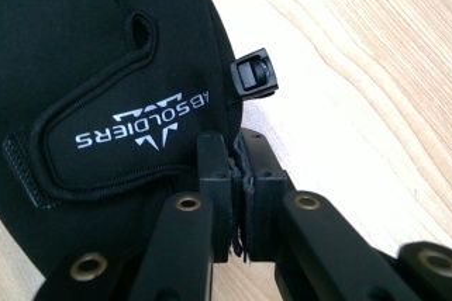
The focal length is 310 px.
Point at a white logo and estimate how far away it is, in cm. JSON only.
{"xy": [141, 121], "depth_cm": 12.1}
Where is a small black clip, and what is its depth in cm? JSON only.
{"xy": [252, 72], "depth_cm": 10.9}
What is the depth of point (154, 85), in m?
0.126
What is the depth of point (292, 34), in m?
0.198
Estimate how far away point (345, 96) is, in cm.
19.3
